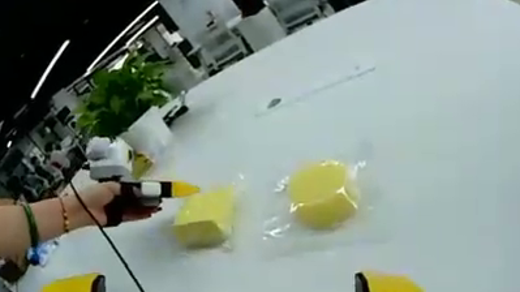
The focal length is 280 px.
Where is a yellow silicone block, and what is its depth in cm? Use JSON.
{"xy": [322, 190], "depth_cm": 28.8}
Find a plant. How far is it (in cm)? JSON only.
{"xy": [128, 90], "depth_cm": 78.7}
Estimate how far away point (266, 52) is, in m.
1.047
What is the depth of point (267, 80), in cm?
77.8
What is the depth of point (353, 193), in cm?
28.6
